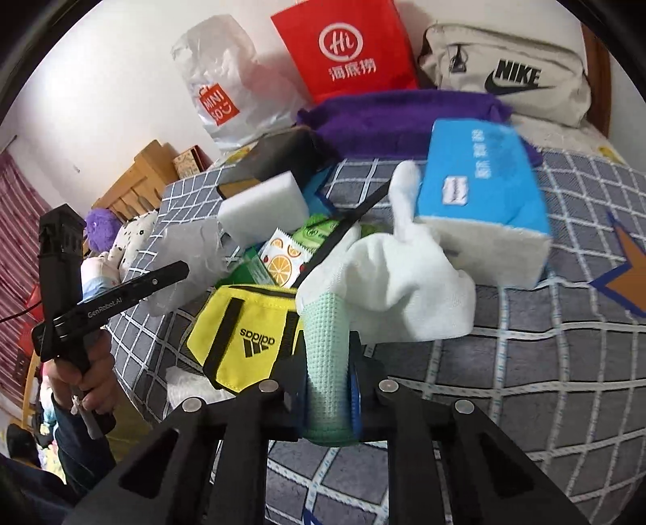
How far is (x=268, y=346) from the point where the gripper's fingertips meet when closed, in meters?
0.042

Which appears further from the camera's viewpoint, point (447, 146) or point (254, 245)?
point (254, 245)

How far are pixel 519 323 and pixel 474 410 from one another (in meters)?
0.097

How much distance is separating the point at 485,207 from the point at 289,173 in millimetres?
166

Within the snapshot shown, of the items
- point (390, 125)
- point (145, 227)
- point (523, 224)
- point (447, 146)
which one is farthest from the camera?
point (145, 227)

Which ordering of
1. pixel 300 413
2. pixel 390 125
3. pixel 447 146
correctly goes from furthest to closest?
1. pixel 390 125
2. pixel 447 146
3. pixel 300 413

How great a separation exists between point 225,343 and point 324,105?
0.476 meters

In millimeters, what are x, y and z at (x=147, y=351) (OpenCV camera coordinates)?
(-212, 90, 226)

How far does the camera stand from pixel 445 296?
112 mm

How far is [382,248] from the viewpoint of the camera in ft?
0.399

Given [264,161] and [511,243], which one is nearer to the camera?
[511,243]

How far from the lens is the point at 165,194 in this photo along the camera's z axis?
0.483m

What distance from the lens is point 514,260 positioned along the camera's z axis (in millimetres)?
119

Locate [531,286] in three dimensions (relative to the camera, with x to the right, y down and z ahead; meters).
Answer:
(0.139, 0.008, 0.128)

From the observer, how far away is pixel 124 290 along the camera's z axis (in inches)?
5.63

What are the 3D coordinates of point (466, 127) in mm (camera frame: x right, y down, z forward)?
(124, -131, 168)

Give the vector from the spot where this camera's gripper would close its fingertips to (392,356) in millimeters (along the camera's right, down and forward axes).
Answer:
(39, 15, 17)

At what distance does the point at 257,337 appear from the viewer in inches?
5.93

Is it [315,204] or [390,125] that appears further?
[390,125]

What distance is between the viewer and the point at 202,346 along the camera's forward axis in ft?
0.510

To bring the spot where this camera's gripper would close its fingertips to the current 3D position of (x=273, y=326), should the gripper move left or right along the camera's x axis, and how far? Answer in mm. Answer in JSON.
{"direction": "left", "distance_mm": 35}

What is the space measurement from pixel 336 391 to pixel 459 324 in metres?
0.076

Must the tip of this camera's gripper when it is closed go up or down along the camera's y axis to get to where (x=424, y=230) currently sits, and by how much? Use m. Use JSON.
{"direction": "up", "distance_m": 0.060}

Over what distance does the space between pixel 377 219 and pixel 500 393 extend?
172 mm

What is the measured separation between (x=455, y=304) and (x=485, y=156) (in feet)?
0.370

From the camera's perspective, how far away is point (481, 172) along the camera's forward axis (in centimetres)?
12.9

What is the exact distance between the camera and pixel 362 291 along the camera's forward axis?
0.119m
